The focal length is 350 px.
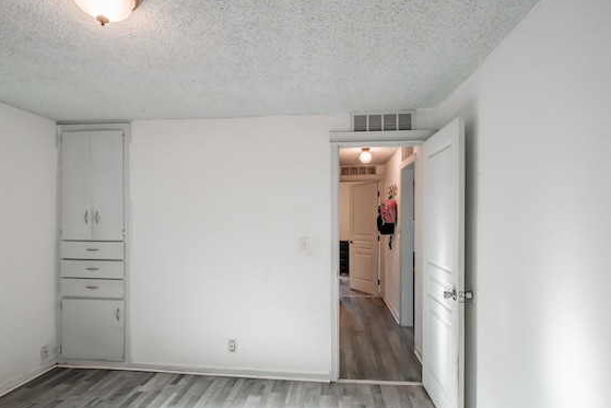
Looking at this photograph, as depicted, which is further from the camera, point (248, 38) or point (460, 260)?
point (460, 260)

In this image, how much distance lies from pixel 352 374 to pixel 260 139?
94.3 inches

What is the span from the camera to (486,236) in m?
2.11

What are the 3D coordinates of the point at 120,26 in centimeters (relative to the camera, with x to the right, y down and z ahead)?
(-91, -87, 168)

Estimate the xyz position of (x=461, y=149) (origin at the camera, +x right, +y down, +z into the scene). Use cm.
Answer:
(100, -35, 225)

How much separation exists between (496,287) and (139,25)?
7.66 ft

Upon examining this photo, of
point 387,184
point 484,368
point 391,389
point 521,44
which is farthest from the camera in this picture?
point 387,184

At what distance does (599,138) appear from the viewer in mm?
1213

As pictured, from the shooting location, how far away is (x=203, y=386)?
299 centimetres

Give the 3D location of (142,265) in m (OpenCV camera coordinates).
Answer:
(-1.60, 0.60, 3.33)

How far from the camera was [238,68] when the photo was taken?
2.20 m

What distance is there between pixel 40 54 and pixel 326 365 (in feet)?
10.4

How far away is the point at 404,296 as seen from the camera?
4741 millimetres

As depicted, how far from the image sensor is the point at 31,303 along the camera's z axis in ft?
10.1

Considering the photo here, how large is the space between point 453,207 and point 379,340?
96.7 inches

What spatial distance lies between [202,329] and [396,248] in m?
3.06

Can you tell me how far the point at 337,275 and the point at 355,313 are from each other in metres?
2.44

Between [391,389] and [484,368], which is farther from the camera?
[391,389]

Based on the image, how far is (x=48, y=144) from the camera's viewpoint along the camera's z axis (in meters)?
3.31

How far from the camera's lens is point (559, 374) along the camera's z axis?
142cm

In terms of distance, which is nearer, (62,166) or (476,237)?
(476,237)

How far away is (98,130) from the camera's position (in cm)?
337

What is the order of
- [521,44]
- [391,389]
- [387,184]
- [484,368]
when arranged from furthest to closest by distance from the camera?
1. [387,184]
2. [391,389]
3. [484,368]
4. [521,44]
